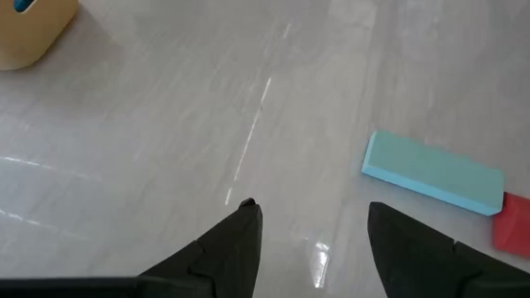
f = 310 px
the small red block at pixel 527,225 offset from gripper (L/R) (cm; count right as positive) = +13.6
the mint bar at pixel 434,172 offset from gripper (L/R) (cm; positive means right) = +8.5
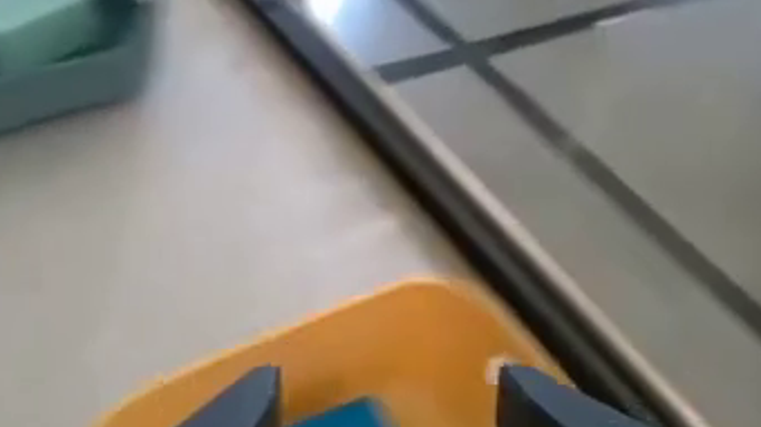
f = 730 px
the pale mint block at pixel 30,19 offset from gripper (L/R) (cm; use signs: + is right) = -16.8
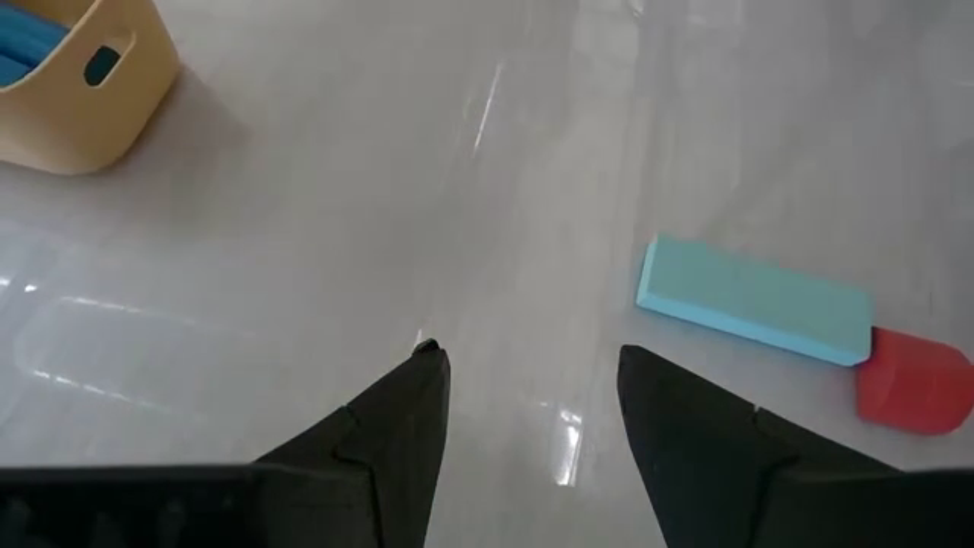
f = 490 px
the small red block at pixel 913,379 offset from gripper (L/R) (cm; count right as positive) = +14.8
